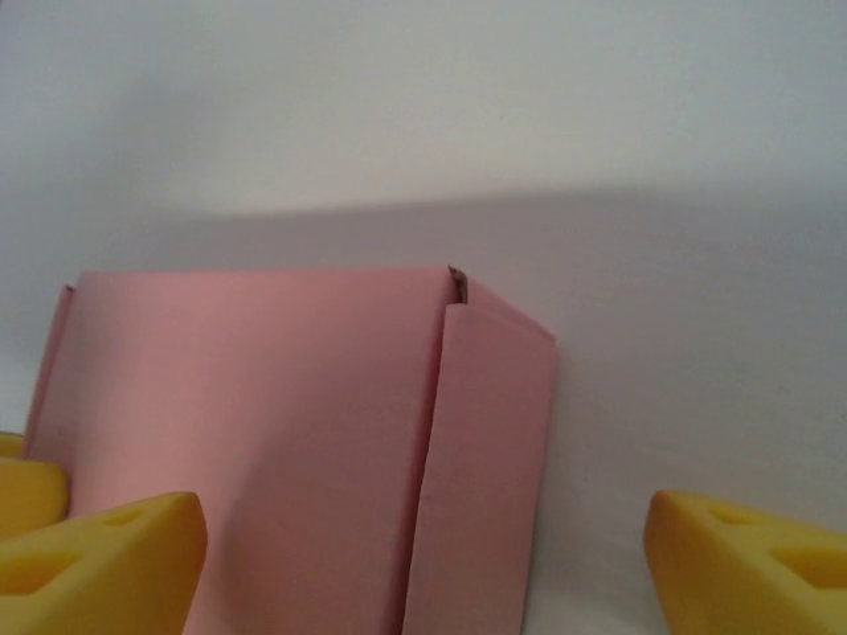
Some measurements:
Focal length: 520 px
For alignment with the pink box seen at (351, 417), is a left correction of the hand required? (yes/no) Yes.
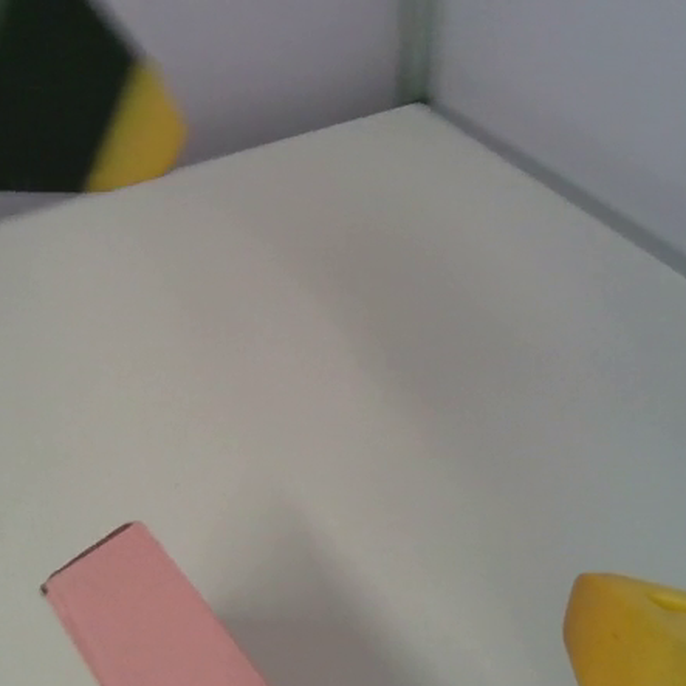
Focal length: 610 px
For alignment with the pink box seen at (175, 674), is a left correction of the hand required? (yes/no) Yes.
